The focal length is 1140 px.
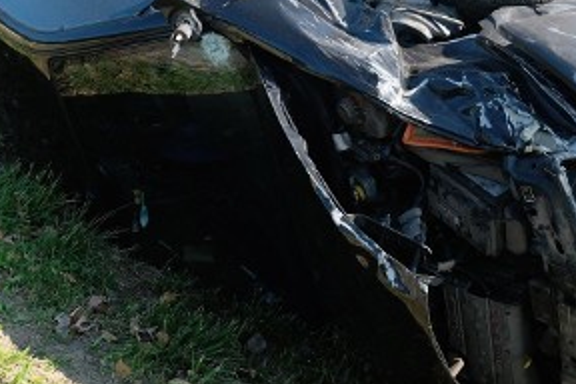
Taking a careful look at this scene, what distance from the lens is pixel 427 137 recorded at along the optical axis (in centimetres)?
341

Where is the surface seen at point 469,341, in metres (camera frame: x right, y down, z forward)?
(0.58, 0.47, 3.68)

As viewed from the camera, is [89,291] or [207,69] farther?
[89,291]

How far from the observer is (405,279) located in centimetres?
332

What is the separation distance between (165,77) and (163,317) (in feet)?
3.59

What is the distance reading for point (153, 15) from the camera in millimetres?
3824

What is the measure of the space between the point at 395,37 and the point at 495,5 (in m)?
0.49

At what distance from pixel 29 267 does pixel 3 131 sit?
1.12m

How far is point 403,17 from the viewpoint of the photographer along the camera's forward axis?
3855 millimetres

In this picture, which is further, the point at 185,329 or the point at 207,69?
the point at 185,329

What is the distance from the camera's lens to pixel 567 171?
127 inches

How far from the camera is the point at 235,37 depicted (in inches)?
145

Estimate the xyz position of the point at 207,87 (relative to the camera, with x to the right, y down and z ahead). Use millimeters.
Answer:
(-270, -350, 3769)

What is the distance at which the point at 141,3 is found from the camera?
3911 mm

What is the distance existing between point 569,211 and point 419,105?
54 centimetres

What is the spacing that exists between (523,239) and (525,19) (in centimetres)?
69

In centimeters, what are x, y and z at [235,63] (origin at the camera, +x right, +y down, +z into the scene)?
(-17, -42, 368)

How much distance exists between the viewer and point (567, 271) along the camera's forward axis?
3.33 meters

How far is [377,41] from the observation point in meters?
3.61

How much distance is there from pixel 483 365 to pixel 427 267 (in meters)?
0.39
